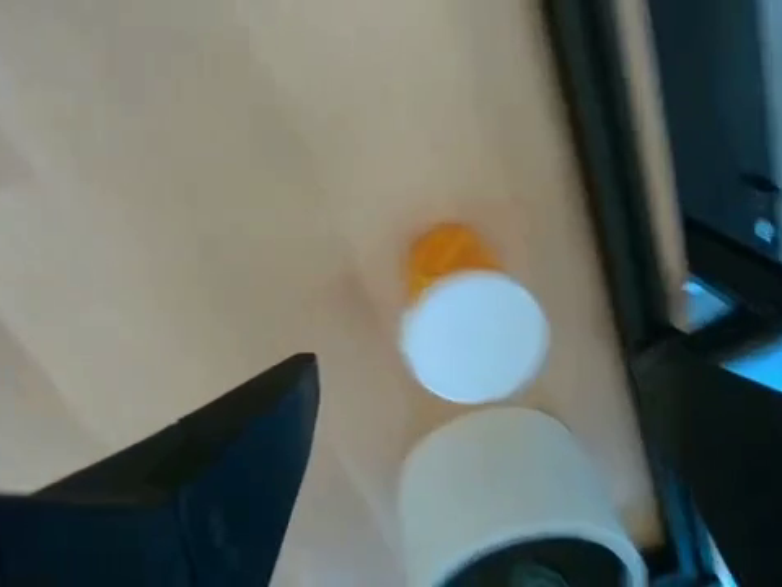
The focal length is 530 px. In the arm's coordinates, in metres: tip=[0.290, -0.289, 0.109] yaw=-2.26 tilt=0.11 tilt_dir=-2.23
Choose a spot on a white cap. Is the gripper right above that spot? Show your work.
White cap: pixel (473, 331)
Where the gripper would land: (447, 291)
Offset right in the image ≈ 0.008 m
Offset up in the image ≈ -0.015 m
Image right, in the arm's axes = (cos(yaw), sin(yaw)) = (cos(-2.26), sin(-2.26)) = (-0.636, -0.772)
Image up, in the arm's axes = (-sin(yaw), cos(yaw)) = (0.772, -0.636)
Move = offset right * image right + offset up * image up = 0.008 * (-0.636, -0.772) + (-0.015) * (0.772, -0.636) = (-0.017, 0.003) m
New position = tip + move = (0.290, -0.289) + (-0.017, 0.003) = (0.273, -0.286) m
Length of the move = sqrt((-0.017)^2 + 0.003^2) = 0.017 m
Lined up (within 0.02 m)? 0.017 < 0.02, so yes
